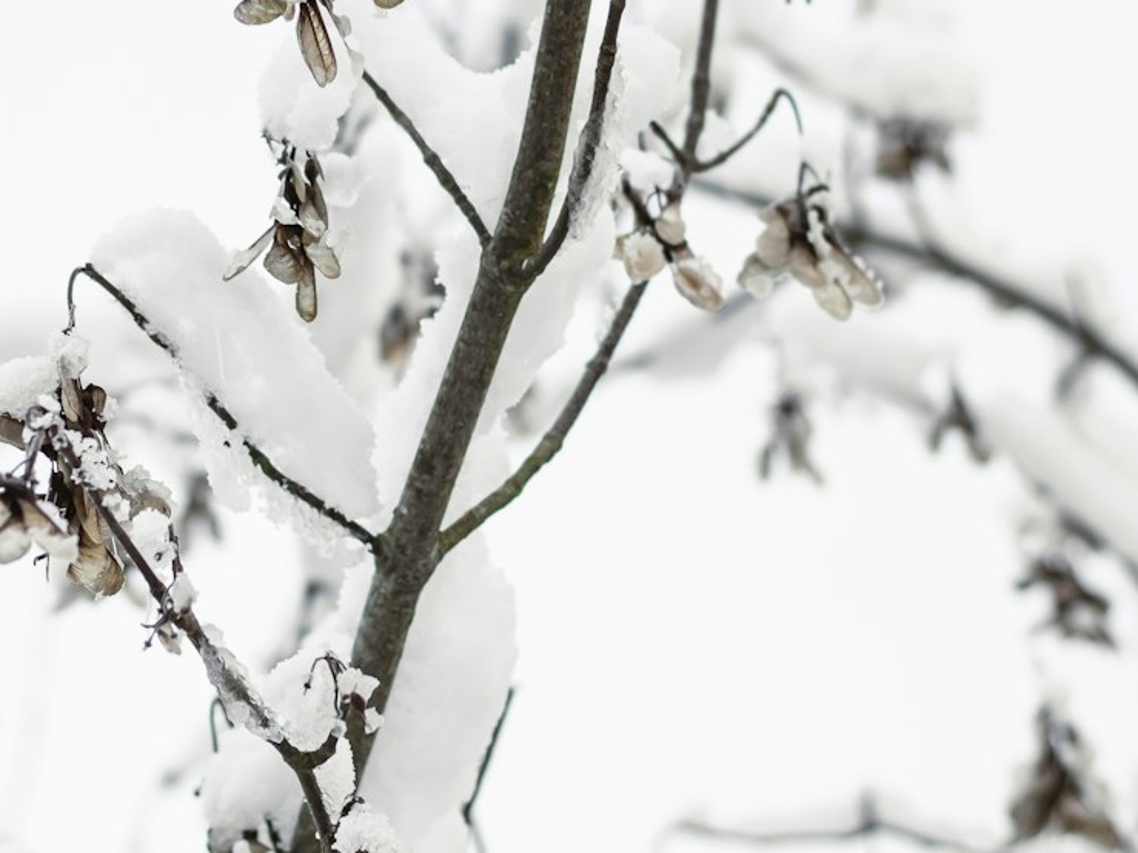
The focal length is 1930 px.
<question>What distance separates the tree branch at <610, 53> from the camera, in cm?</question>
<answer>50.1 cm.</answer>
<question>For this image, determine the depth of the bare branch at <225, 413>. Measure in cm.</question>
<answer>54.1 cm.</answer>
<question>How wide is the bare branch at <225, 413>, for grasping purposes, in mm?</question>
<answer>5 mm.</answer>
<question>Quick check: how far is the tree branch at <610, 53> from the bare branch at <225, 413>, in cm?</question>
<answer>14.7 cm.</answer>
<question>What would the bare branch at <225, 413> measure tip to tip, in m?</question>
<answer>0.113 m.</answer>
